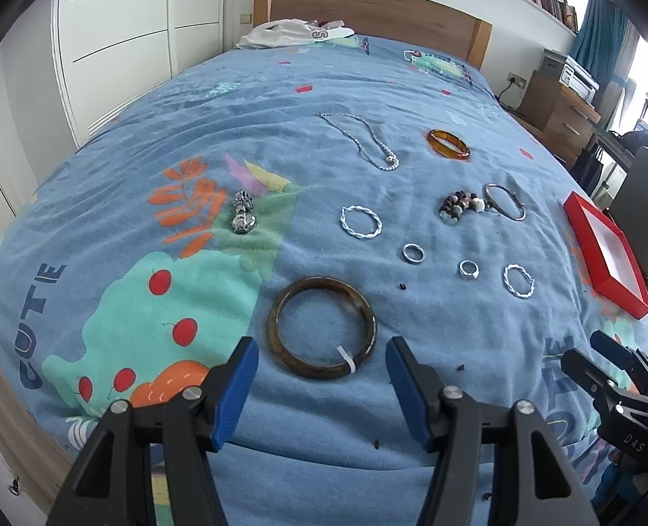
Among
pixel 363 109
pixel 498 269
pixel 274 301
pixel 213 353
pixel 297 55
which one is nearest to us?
pixel 213 353

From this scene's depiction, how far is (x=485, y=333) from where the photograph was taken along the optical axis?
0.585 feet

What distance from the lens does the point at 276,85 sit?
0.459 meters

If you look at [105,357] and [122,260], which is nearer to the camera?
[105,357]

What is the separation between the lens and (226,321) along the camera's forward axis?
0.174m

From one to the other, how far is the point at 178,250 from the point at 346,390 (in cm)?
17.7

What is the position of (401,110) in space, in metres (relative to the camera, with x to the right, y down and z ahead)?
(0.147, -0.292, 0.429)

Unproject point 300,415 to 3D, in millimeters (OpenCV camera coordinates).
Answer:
(-14, 91, 140)

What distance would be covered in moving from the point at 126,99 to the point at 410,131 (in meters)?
1.192

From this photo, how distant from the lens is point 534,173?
1.279ft

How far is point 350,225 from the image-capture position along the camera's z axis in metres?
0.239

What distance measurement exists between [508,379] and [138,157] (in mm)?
498

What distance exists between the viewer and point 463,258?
22.8 centimetres

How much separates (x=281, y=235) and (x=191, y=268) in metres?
0.081

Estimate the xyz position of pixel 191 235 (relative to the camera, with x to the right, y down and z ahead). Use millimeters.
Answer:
(-120, -25, 217)

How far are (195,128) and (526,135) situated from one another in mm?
959

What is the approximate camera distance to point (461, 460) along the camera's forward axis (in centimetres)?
4.4

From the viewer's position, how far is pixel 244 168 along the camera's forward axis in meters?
0.272

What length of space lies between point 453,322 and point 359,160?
21.0 cm

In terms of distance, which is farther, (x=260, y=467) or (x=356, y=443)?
(x=356, y=443)

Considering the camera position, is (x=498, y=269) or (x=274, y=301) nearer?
(x=274, y=301)

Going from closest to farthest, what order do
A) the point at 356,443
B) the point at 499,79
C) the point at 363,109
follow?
the point at 356,443 → the point at 363,109 → the point at 499,79

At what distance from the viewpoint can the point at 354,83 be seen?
0.519 m
